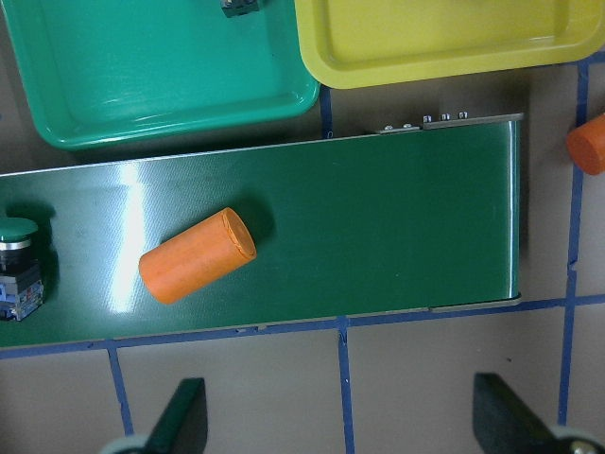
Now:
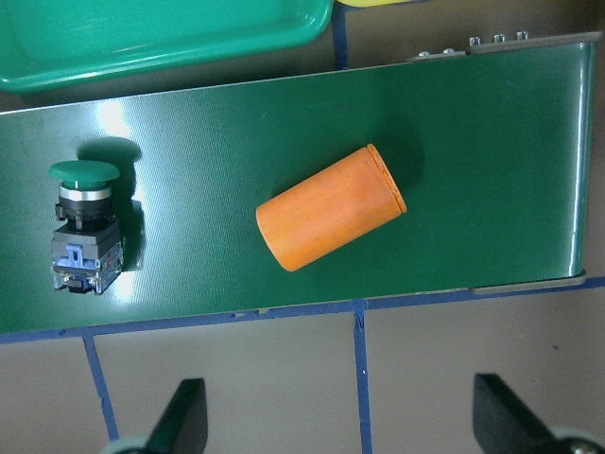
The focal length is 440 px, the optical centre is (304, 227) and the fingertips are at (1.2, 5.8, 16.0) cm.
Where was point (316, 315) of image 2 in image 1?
[306, 331]
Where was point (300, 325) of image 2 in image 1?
[292, 340]
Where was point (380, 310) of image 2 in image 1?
[360, 327]
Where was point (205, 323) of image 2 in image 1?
[213, 337]
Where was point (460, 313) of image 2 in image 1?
[427, 330]
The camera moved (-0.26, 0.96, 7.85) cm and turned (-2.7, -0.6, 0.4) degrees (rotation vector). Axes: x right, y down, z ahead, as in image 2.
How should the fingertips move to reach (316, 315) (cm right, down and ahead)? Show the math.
In image 1: (306, 331)
Lens distortion: small
Corrected for the turn = (306, 331) rotated by (2.7, 0.6, -0.4) degrees = (311, 309)
Shift in y = 309 − 315 = -6 px, too small to triangulate
Estimated depth ≈ 38.8 cm
Right of the camera = (x − centre x) × depth ÷ focal length = (316 − 304) × 38.8 ÷ 440 = 1.1 cm
Down from the camera = (y − centre y) × depth ÷ focal length = (315 − 227) × 38.8 ÷ 440 = 7.8 cm
Offset = (right, down, depth) − fingertips = (1.1, 7.8, 38.8) − (1.2, 5.8, 16.0) = (-0.1, 2.0, 22.8) cm
If I closed now, would that point be between the fingertips? no
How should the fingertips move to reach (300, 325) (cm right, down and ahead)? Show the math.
In image 1: (292, 340)
Lens distortion: small
Corrected for the turn = (292, 340) rotated by (2.7, 0.6, -0.4) degrees = (297, 318)
Shift in y = 318 − 325 = -7 px, too small to triangulate
Estimated depth ≈ 39.1 cm
Right of the camera = (x − centre x) × depth ÷ focal length = (300 − 304) × 39.1 ÷ 440 = -0.4 cm
Down from the camera = (y − centre y) × depth ÷ focal length = (325 − 227) × 39.1 ÷ 440 = 8.7 cm
Offset = (right, down, depth) − fingertips = (-0.4, 8.7, 39.1) − (1.2, 5.8, 16.0) = (-1.6, 2.9, 23.1) cm
If I closed now, would that point be between the fingertips? no
